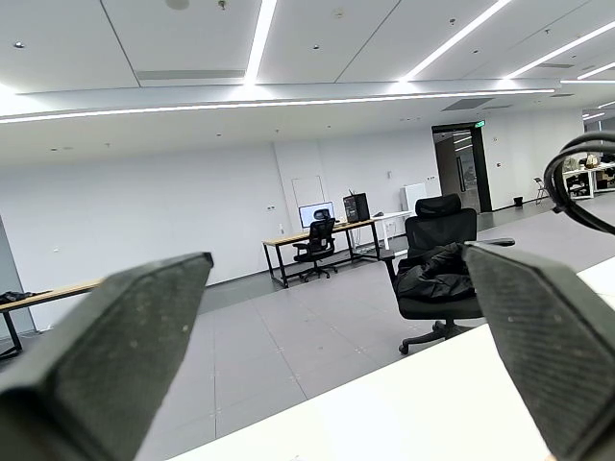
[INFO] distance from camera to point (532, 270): 65 mm
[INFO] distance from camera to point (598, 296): 57 mm
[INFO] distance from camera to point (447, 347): 542 mm
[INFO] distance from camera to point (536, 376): 65 mm
